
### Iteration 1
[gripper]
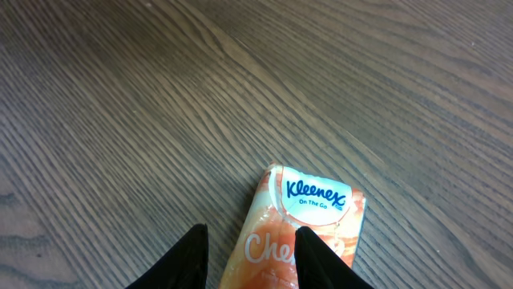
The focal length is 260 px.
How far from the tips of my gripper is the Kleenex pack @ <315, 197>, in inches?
1.6

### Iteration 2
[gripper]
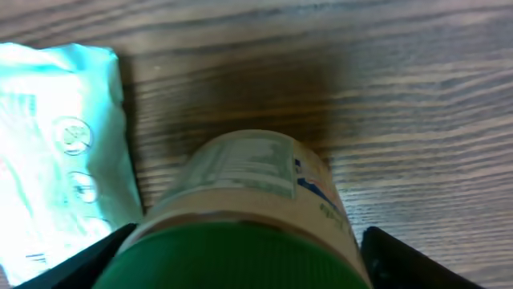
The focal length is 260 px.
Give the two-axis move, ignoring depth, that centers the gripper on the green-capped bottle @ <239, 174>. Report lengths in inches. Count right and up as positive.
-0.1, +1.5

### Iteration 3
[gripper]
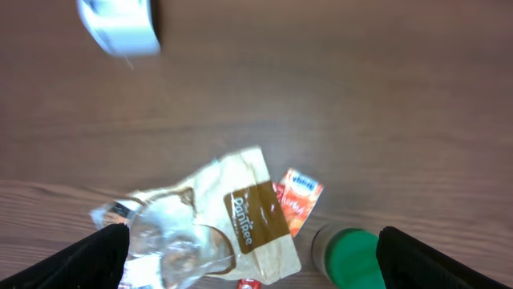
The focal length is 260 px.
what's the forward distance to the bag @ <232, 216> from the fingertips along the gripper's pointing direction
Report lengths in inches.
6.3
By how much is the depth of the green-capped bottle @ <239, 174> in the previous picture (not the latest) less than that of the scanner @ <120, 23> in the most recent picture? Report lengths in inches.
11.1
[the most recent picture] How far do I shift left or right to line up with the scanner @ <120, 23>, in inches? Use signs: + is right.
-7.2
